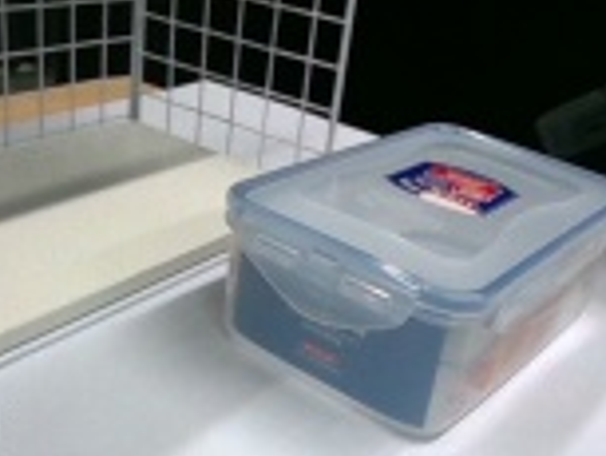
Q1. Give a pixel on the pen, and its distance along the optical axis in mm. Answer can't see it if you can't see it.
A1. can't see it

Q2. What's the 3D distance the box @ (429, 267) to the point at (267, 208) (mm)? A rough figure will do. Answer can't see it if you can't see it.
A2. 71 mm.

